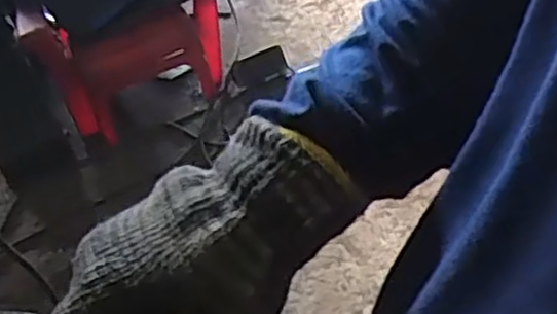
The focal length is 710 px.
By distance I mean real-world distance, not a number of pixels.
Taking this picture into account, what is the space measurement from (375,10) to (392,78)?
4.8 cm

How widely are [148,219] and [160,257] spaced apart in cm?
2.5

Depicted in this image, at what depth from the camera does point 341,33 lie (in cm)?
185.6

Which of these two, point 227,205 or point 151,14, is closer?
point 227,205

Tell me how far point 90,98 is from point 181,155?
0.846 feet

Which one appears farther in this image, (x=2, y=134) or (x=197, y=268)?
(x=2, y=134)

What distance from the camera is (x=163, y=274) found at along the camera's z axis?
0.973 feet

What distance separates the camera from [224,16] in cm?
187.5

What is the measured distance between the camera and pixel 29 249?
4.897 ft

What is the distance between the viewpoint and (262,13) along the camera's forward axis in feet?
6.269

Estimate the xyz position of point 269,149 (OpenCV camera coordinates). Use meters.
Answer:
(-0.004, -0.003, 0.326)

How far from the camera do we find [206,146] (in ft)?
5.342

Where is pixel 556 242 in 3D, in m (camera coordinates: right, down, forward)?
(0.084, 0.025, 0.225)

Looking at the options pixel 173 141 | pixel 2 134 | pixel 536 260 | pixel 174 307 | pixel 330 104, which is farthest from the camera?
pixel 173 141

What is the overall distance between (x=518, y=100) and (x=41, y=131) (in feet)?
4.561

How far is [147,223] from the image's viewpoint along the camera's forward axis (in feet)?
1.037

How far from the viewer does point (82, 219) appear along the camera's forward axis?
5.017ft

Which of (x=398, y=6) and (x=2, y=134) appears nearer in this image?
(x=398, y=6)

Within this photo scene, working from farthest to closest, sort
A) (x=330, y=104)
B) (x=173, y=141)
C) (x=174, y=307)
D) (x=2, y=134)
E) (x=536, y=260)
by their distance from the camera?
(x=173, y=141), (x=2, y=134), (x=330, y=104), (x=174, y=307), (x=536, y=260)

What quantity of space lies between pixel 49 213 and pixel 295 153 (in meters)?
1.300

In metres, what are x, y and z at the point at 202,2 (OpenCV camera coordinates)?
(-0.174, -0.354, 1.608)

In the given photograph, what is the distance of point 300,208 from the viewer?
319 mm

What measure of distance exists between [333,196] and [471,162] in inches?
2.46
